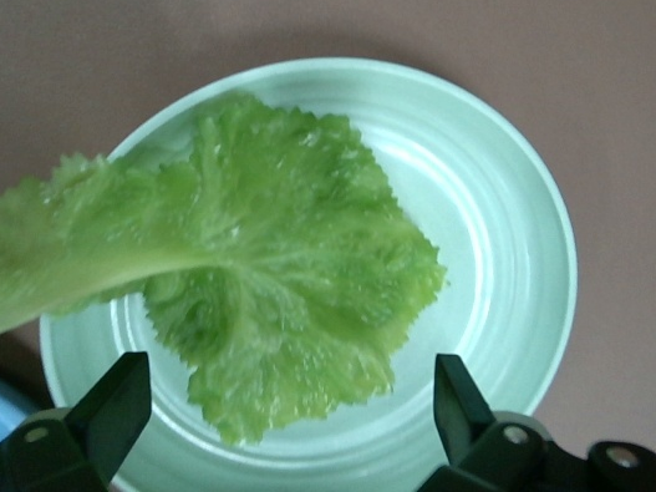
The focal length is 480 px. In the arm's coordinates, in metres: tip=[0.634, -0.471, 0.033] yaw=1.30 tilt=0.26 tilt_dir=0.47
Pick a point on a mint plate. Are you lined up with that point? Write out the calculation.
Mint plate: pixel (507, 255)
Where the gripper would land: (292, 380)
Error right in the picture ~ 0.093 m
Error up in the picture ~ 0.026 m
Picture right, in the arm's axes = (cos(yaw), sin(yaw)) = (cos(1.30), sin(1.30)) = (0.267, 0.964)
Picture up, in the arm's axes = (-sin(yaw), cos(yaw)) = (-0.964, 0.267)
Move = error right * picture right + error up * picture up = 0.093 * (0.267, 0.964) + 0.026 * (-0.964, 0.267) = (0.000, 0.097) m
Goal = tip + move = (0.634, -0.471) + (0.000, 0.097) = (0.634, -0.374) m
Distance to move = sqrt(0.000**2 + 0.097**2) = 0.097 m
Lined up (within 0.02 m)? 0.097 >= 0.02, so no
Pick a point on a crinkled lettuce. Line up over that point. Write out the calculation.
Crinkled lettuce: pixel (281, 267)
Where the gripper would land: (292, 380)
Error right in the picture ~ -0.001 m
Error up in the picture ~ 0.042 m
Picture right, in the arm's axes = (cos(yaw), sin(yaw)) = (cos(1.30), sin(1.30)) = (0.267, 0.964)
Picture up, in the arm's axes = (-sin(yaw), cos(yaw)) = (-0.964, 0.267)
Move = error right * picture right + error up * picture up = -0.001 * (0.267, 0.964) + 0.042 * (-0.964, 0.267) = (-0.041, 0.010) m
Goal = tip + move = (0.634, -0.471) + (-0.041, 0.010) = (0.593, -0.461) m
Distance to move = sqrt((-0.041)**2 + 0.010**2) = 0.042 m
Lined up before the move (within 0.02 m)? 0.042 >= 0.02, so no
